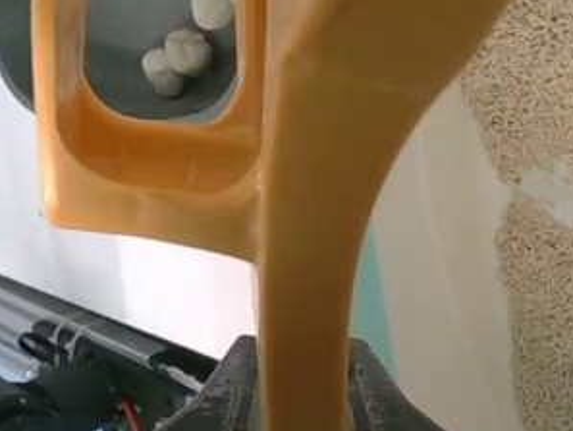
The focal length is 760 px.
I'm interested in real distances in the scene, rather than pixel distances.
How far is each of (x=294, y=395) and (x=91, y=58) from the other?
49.7cm

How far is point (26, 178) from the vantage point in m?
0.668

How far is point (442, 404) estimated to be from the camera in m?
0.428

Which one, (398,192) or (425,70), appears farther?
(398,192)

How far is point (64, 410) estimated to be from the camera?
0.595 m

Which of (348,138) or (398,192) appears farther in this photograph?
(398,192)

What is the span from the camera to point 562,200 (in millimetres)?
355

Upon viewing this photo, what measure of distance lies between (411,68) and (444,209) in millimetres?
335

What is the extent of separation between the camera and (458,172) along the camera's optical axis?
0.387m

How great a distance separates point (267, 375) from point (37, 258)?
63.8 cm

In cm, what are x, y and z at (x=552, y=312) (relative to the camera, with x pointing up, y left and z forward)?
(-4.8, -13.2, 36.7)

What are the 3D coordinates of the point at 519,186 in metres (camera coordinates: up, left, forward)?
(0.014, -0.115, 0.367)

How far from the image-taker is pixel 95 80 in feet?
1.783

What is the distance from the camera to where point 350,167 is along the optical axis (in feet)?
0.254

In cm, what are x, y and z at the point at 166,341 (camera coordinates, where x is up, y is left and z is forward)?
(-9.9, 9.4, 59.4)

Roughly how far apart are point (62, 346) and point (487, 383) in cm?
41.2

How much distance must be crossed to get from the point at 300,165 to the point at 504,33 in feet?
0.963

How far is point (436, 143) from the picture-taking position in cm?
39.1

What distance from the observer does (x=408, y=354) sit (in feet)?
1.429
